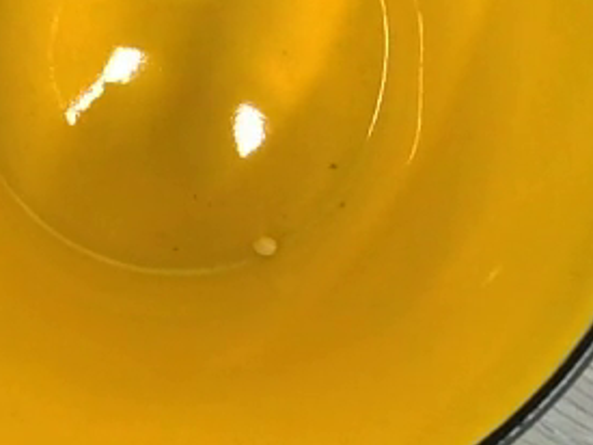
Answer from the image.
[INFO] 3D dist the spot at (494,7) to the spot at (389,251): 1.4 in.
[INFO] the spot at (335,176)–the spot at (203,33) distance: 1.3 in.
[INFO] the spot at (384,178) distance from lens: 5.5 in.
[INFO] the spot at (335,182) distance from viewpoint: 5.9 in.
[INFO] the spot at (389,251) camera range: 4.9 in.
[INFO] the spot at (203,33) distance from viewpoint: 5.8 in.
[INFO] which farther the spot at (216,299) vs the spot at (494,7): The spot at (216,299).
